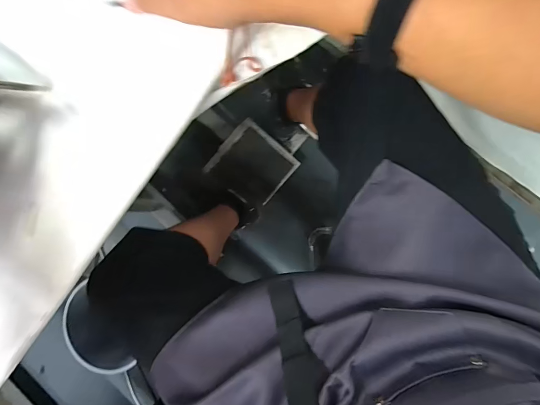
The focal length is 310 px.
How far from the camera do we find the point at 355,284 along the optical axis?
1.222 ft

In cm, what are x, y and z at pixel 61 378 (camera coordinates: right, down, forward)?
(-79.6, 67.4, 124.1)

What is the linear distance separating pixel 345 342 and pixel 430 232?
15.7 centimetres

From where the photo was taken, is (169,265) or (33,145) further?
(169,265)

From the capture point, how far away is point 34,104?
0.314m

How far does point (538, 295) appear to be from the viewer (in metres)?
0.304

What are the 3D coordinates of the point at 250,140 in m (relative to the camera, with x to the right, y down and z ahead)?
(-0.056, -0.190, 0.956)

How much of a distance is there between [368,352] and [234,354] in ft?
0.598

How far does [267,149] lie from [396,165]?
0.602 m

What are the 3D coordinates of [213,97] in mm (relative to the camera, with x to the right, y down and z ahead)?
(-54, -101, 304)

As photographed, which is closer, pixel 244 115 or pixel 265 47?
pixel 265 47

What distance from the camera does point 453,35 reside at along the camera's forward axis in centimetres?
16.5

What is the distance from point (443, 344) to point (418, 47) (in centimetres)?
26.3

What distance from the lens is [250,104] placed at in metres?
0.952

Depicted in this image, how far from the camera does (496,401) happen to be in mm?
244

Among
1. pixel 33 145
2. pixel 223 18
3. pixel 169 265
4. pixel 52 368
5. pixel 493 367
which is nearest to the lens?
pixel 223 18

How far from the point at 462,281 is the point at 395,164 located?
0.507 feet

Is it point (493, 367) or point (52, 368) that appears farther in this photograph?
point (52, 368)

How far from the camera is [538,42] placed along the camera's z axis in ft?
0.467

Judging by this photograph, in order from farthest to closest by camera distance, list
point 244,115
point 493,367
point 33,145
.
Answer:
point 244,115 > point 33,145 > point 493,367

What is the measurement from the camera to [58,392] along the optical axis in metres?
1.236

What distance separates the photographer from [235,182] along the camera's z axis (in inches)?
38.24

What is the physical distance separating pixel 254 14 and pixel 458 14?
131 millimetres
